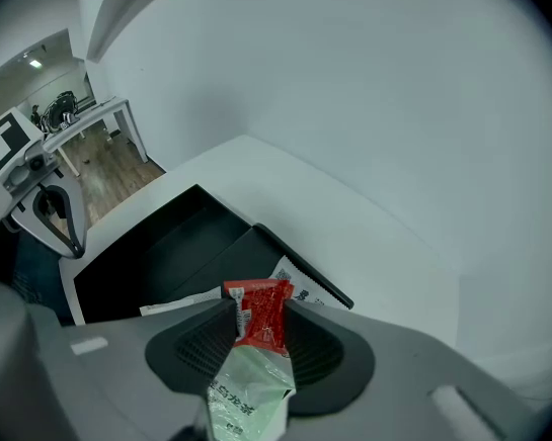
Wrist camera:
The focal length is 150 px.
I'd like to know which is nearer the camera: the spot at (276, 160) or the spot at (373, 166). spot at (373, 166)
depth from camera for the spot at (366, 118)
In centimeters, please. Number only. 26.4
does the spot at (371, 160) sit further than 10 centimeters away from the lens yes
